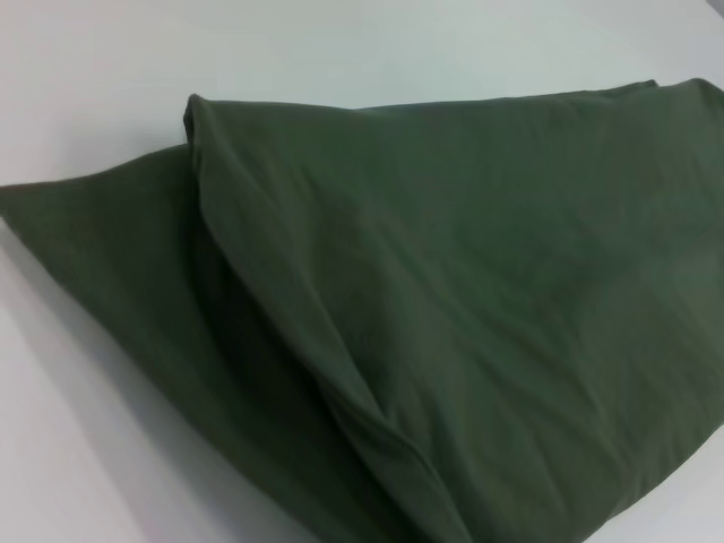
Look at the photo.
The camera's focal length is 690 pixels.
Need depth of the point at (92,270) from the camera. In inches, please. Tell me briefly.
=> The point at (92,270) sits about 9.4 inches away.
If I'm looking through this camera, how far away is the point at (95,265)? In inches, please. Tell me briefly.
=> Roughly 9.5 inches from the viewpoint.
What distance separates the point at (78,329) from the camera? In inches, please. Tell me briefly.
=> 9.1 inches from the camera.
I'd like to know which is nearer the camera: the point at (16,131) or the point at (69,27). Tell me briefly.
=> Closer: the point at (16,131)
